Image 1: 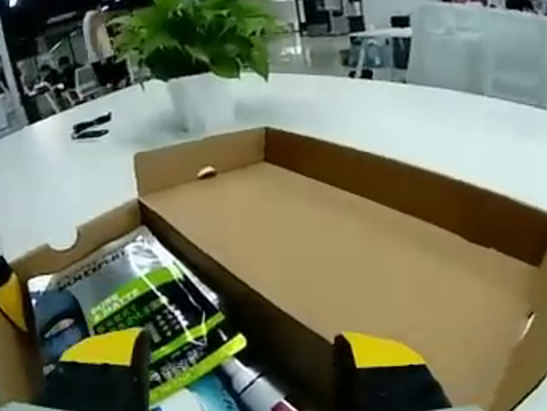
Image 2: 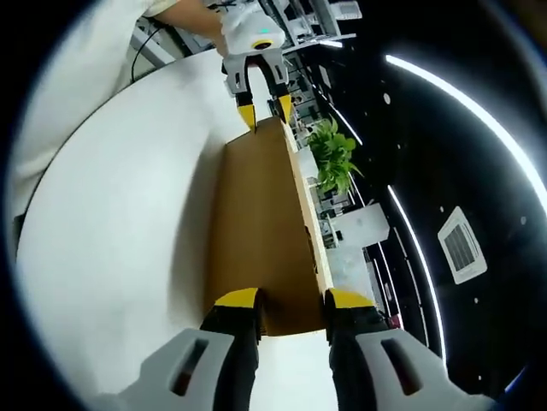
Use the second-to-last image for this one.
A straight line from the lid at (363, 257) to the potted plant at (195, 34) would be 56cm long.
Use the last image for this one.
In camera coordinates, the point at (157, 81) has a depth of 14cm.
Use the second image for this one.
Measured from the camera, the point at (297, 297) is 11cm away.
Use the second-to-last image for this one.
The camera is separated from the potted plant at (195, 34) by 58cm.
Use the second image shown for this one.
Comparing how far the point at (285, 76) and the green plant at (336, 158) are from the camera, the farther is the green plant at (336, 158).
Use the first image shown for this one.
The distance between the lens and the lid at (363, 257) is 20cm.
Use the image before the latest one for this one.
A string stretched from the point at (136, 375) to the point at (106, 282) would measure 16cm.
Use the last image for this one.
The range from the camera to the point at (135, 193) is 11cm.
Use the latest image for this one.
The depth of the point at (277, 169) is 19cm.
